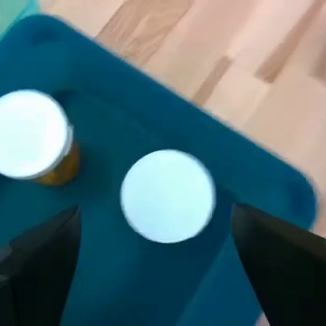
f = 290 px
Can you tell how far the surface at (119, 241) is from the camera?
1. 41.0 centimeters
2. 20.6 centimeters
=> 2. 20.6 centimeters
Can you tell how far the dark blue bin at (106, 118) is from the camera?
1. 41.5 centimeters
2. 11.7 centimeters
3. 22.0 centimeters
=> 3. 22.0 centimeters
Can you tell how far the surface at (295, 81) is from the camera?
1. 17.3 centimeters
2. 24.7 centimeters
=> 2. 24.7 centimeters
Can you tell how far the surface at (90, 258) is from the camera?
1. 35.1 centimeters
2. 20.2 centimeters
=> 2. 20.2 centimeters
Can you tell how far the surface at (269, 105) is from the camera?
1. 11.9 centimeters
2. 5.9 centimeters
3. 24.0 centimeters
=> 3. 24.0 centimeters
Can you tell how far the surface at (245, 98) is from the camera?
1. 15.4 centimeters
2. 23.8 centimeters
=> 2. 23.8 centimeters
